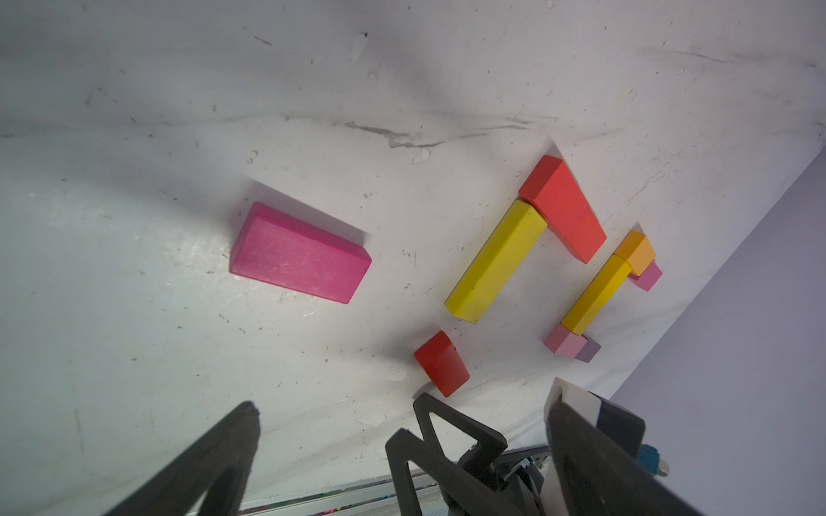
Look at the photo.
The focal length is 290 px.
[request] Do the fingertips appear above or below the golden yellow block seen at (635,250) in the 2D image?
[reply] below
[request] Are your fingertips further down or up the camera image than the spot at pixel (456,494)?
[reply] up
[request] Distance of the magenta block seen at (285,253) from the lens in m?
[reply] 0.130 metres
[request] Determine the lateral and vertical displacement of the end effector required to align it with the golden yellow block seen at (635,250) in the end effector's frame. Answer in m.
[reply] 0.238 metres to the right, then 0.044 metres down
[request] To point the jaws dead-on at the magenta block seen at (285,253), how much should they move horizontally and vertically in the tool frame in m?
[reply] 0.054 metres to the left, then 0.029 metres up
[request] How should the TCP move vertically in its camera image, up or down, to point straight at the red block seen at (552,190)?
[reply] up
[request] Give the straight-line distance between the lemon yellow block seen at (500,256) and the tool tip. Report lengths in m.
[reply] 0.135 metres
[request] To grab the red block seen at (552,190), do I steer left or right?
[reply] right
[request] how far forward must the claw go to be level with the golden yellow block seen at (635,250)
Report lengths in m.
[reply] 0.209 metres
